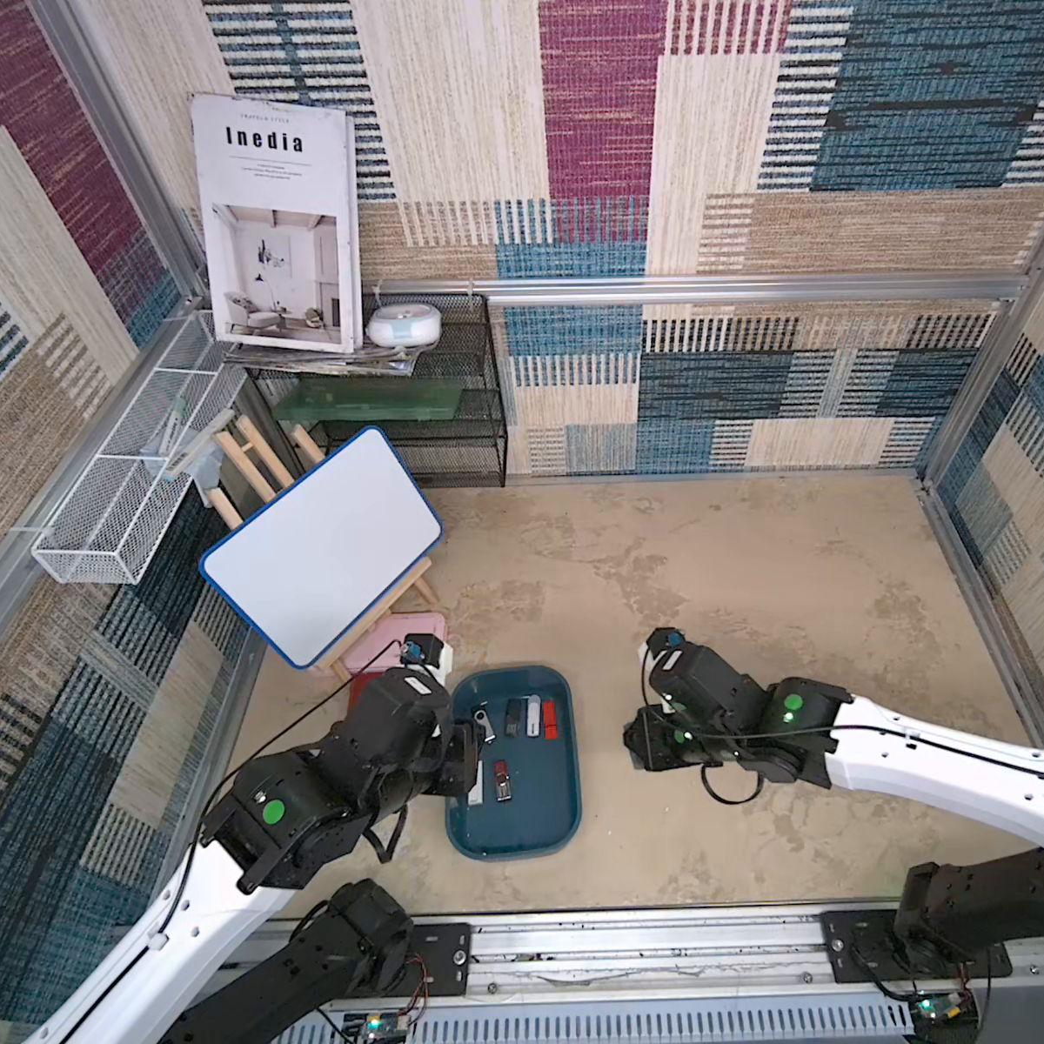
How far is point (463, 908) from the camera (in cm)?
78.3
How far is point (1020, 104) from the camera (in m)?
0.799
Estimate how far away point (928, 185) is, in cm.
87.0
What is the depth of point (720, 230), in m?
0.913
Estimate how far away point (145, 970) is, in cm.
40.8
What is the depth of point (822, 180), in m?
0.861
